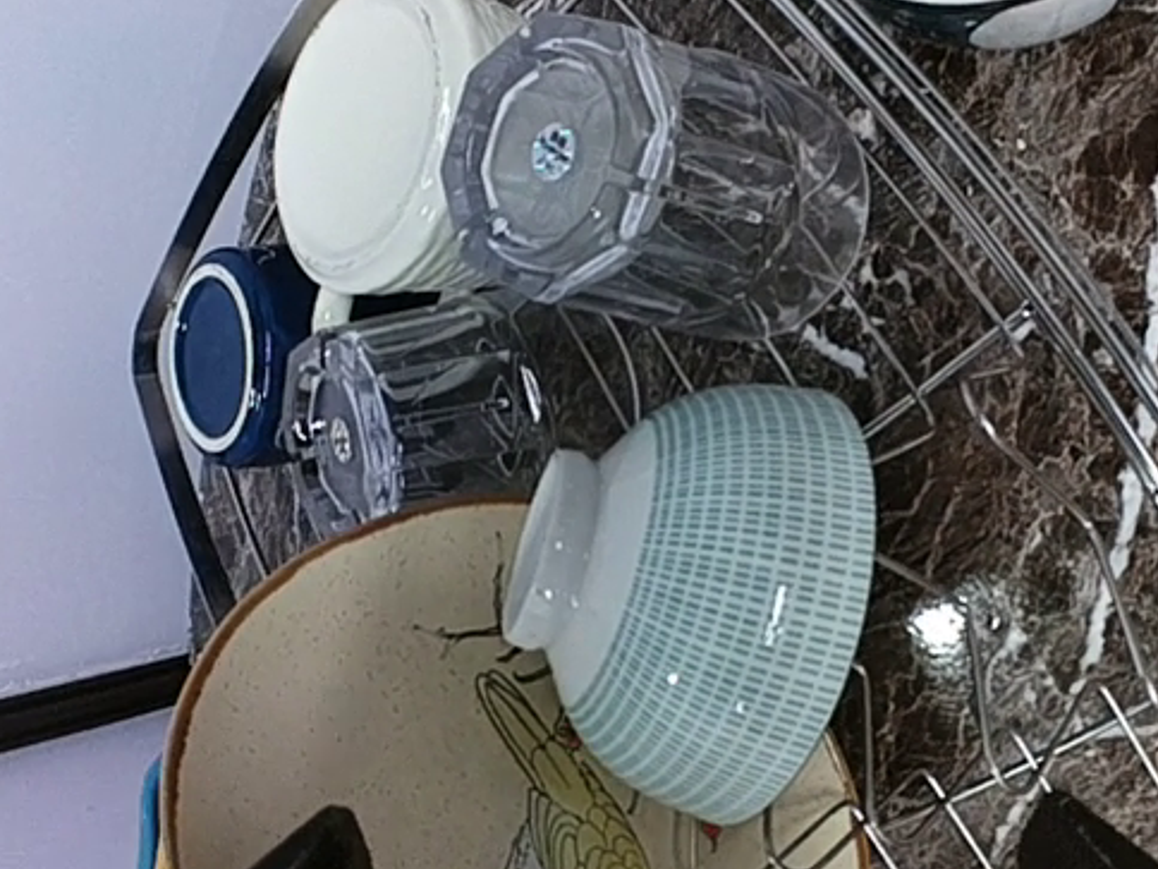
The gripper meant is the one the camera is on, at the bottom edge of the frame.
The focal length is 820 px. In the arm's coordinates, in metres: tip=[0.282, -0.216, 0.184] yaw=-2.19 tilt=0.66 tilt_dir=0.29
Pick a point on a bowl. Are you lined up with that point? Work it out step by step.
Bowl: pixel (690, 578)
Where the gripper would land if lowered vertically: (988, 574)
Error right in the image ~ -0.036 m
Error up in the image ~ 0.021 m
Image right, in the arm's axes = (cos(yaw), sin(yaw)) = (cos(-2.19), sin(-2.19)) = (-0.580, -0.814)
Image up, in the arm's axes = (-sin(yaw), cos(yaw)) = (0.814, -0.580)
Move = error right * image right + error up * image up = -0.036 * (-0.580, -0.814) + 0.021 * (0.814, -0.580) = (0.038, 0.017) m
New position = tip + move = (0.282, -0.216) + (0.038, 0.017) = (0.320, -0.199) m
Length of the move = sqrt(0.038**2 + 0.017**2) = 0.042 m
Lined up (within 0.02 m)? 0.042 >= 0.02, so no
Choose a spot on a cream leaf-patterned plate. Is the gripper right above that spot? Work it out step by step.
Cream leaf-patterned plate: pixel (360, 685)
Where the gripper would land if lowered vertically: (988, 574)
Error right in the image ~ -0.126 m
Error up in the image ~ -0.016 m
Image right, in the arm's axes = (cos(yaw), sin(yaw)) = (cos(-2.19), sin(-2.19)) = (-0.580, -0.814)
Image up, in the arm's axes = (-sin(yaw), cos(yaw)) = (0.814, -0.580)
Move = error right * image right + error up * image up = -0.126 * (-0.580, -0.814) + (-0.016) * (0.814, -0.580) = (0.060, 0.112) m
New position = tip + move = (0.282, -0.216) + (0.060, 0.112) = (0.342, -0.104) m
Length of the move = sqrt(0.060**2 + 0.112**2) = 0.127 m
Lined up (within 0.02 m)? 0.127 >= 0.02, so no
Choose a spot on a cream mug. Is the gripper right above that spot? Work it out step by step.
Cream mug: pixel (381, 68)
Where the gripper would land if lowered vertically: (988, 574)
Error right in the image ~ -0.136 m
Error up in the image ~ 0.151 m
Image right, in the arm's axes = (cos(yaw), sin(yaw)) = (cos(-2.19), sin(-2.19)) = (-0.580, -0.814)
Image up, in the arm's axes = (-sin(yaw), cos(yaw)) = (0.814, -0.580)
Move = error right * image right + error up * image up = -0.136 * (-0.580, -0.814) + 0.151 * (0.814, -0.580) = (0.202, 0.023) m
New position = tip + move = (0.282, -0.216) + (0.202, 0.023) = (0.484, -0.193) m
Length of the move = sqrt(0.202**2 + 0.023**2) = 0.203 m
Lined up (within 0.02 m)? 0.203 >= 0.02, so no
